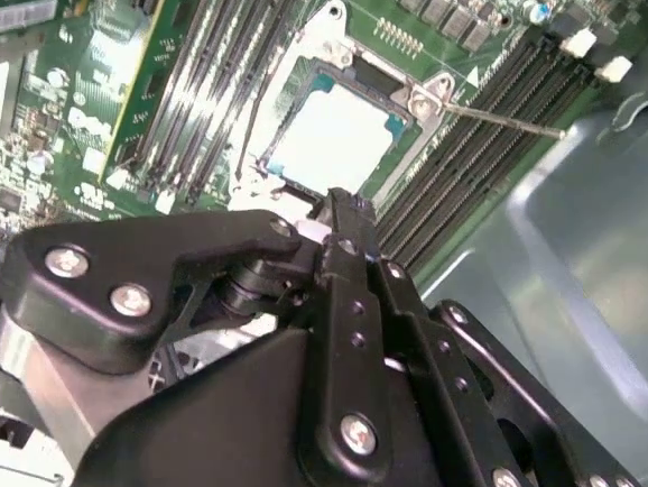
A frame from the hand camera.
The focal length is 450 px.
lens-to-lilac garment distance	lilac garment not found
closer to camera (the cpu vs point x=368, y=403)	point x=368, y=403
